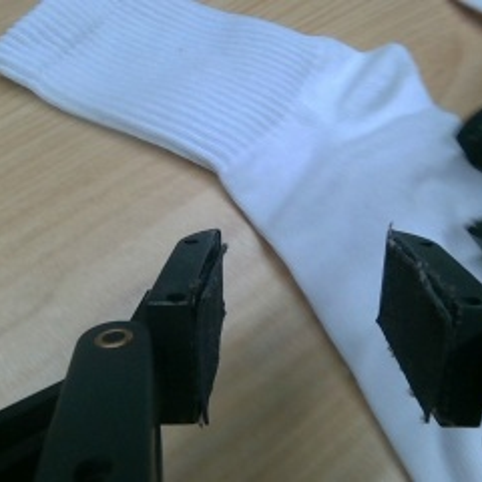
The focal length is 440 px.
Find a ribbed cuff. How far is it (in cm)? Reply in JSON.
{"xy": [181, 73], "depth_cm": 15.9}
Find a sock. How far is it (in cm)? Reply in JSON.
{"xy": [306, 115], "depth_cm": 15.3}
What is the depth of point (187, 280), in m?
0.08
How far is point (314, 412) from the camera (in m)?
0.11
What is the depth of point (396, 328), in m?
0.09
